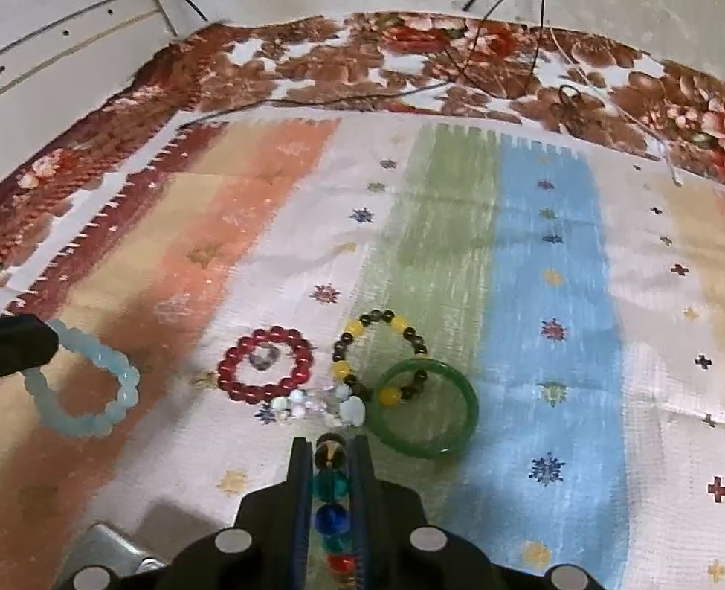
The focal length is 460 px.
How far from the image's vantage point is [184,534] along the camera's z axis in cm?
23.5

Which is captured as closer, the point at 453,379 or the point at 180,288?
the point at 453,379

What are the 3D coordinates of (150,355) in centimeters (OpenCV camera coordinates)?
(-17.4, 4.7, 34.4)

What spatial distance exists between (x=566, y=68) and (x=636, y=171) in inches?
12.94

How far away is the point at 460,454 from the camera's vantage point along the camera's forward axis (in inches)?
10.80

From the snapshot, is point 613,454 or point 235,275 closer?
point 613,454

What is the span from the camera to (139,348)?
13.75 inches

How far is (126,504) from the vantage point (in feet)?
0.809

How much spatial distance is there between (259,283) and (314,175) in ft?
0.606

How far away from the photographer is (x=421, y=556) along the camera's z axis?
0.226 ft

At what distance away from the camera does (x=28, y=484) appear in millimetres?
248

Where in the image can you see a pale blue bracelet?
[93, 385]

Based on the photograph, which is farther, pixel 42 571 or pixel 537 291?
pixel 537 291

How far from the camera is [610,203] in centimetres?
47.0

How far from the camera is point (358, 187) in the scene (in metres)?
0.504

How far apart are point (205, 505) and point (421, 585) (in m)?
0.229

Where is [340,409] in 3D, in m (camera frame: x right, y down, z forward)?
(-0.015, 0.076, 0.299)

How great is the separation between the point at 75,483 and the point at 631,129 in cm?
84.7
